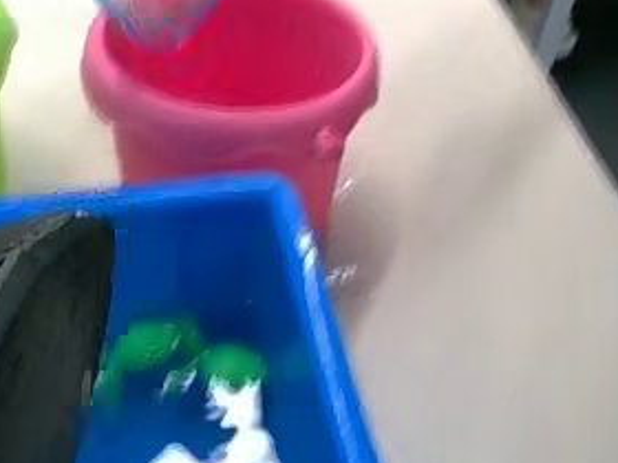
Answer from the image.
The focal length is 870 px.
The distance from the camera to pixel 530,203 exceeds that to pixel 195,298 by 12.0 cm.
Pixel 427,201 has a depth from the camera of 41.3 cm.
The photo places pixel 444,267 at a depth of 38.1 cm.
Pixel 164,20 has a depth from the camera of 31.8 cm.
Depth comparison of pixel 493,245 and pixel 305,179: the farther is pixel 493,245.
